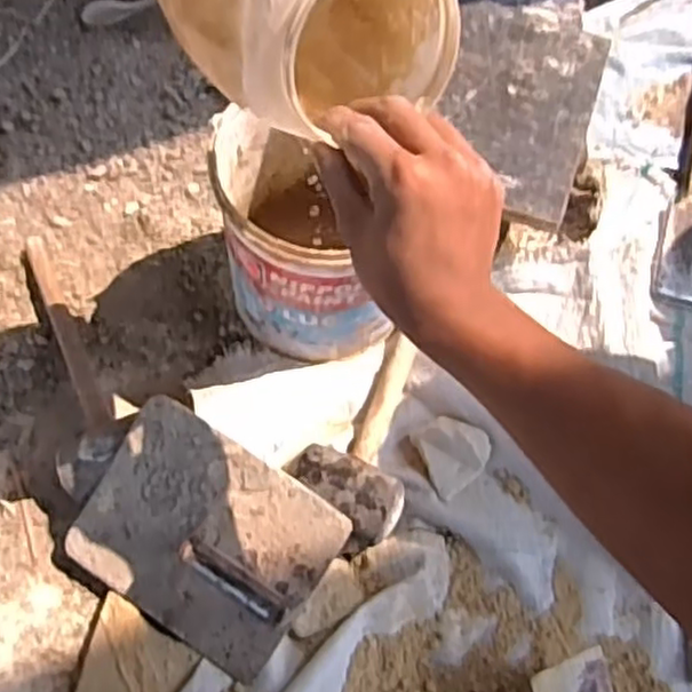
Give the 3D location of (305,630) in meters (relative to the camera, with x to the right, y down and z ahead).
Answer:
(-0.035, 0.250, 0.662)

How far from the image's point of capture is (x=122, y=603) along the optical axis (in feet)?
2.176

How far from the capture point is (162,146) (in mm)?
879

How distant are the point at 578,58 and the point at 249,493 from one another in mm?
560

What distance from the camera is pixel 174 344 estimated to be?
0.789 m

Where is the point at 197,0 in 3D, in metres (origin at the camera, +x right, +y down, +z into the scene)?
(-0.081, -0.184, 0.456)

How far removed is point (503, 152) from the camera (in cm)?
79.8

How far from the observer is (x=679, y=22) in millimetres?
924

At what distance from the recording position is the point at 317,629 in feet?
2.177

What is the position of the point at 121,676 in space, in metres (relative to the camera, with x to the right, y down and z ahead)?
(-0.190, 0.279, 0.633)

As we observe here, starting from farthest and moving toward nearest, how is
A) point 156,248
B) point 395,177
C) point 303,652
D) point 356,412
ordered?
point 156,248 → point 356,412 → point 303,652 → point 395,177

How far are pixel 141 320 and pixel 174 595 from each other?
28.4cm

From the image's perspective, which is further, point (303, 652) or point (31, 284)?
point (31, 284)

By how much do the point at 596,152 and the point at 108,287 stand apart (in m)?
0.532

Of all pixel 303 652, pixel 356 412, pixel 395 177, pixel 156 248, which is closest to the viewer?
pixel 395 177

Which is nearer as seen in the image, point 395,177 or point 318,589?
point 395,177

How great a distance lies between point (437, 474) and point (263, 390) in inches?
7.09

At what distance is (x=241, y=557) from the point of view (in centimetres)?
64.9

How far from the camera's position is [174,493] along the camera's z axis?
0.668 metres

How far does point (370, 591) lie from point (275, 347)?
0.821 ft

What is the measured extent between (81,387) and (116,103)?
0.341 m

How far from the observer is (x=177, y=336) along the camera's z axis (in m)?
0.793
